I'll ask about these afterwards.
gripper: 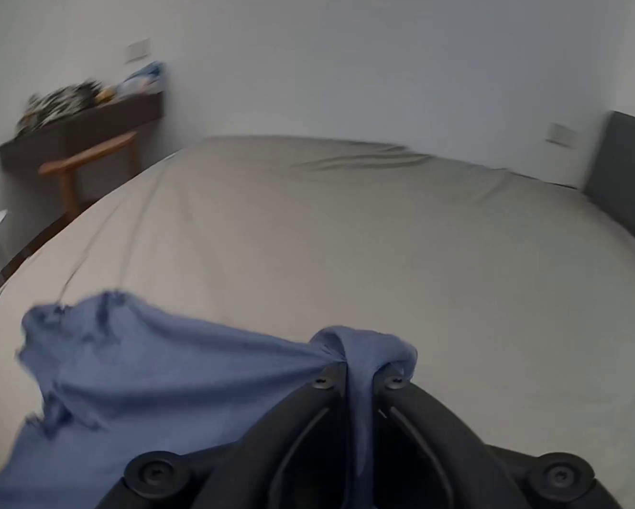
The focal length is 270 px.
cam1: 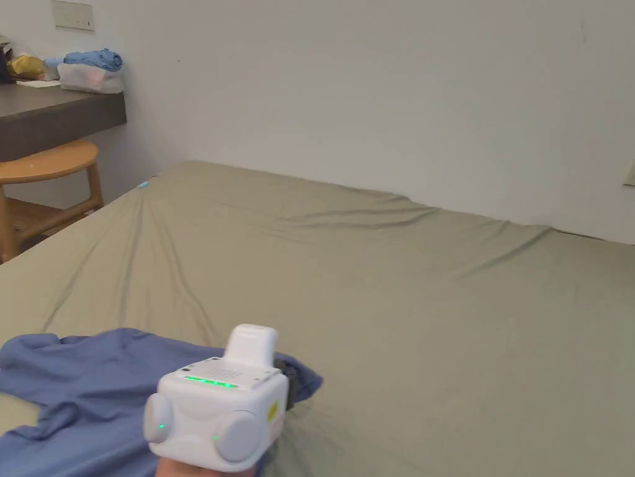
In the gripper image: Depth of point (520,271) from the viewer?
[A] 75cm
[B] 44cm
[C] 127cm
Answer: [B] 44cm
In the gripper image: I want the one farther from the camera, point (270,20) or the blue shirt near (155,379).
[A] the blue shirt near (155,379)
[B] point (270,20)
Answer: [B] point (270,20)
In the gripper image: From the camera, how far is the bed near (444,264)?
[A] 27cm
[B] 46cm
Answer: [B] 46cm
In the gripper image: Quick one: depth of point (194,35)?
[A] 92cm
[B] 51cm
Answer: [A] 92cm
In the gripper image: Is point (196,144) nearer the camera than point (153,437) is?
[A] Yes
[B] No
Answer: [B] No
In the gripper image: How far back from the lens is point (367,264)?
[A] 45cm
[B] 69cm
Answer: [A] 45cm
